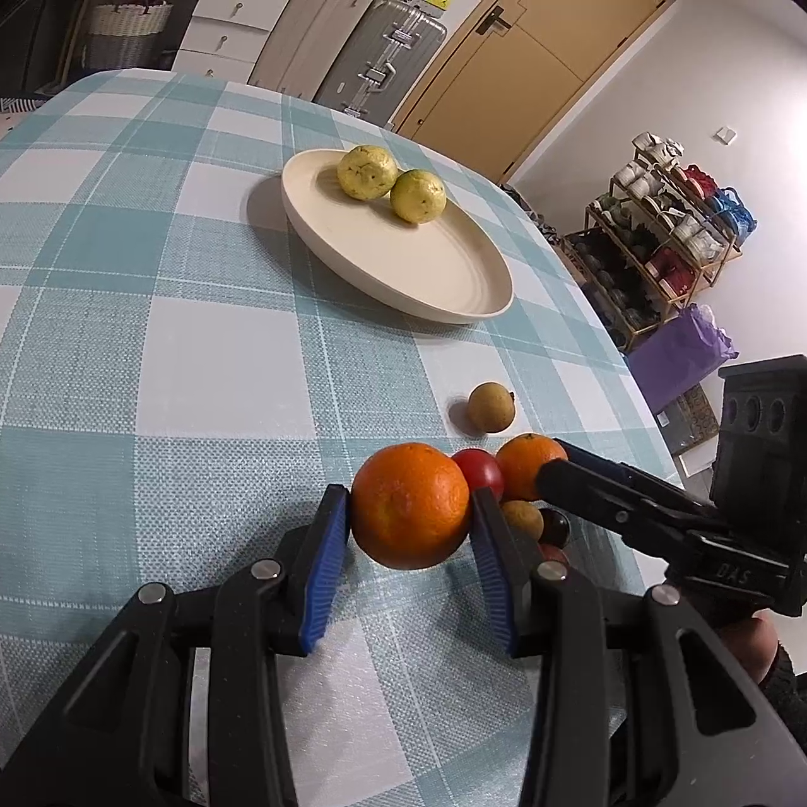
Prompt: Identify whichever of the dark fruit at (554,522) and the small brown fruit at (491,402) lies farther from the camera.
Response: Between the dark fruit at (554,522) and the small brown fruit at (491,402), the greater distance from the camera belongs to the small brown fruit.

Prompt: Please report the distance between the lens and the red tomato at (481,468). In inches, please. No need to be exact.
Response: Looking through the camera, the red tomato at (481,468) is about 6in away.

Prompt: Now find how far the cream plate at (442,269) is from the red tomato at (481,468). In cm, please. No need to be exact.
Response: The distance separating the red tomato at (481,468) and the cream plate at (442,269) is roughly 23cm.

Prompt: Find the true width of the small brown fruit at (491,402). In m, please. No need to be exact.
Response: The width across the small brown fruit at (491,402) works out to 0.03m.

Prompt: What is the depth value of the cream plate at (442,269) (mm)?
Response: From the viewpoint of this photo, the cream plate at (442,269) is 335mm away.

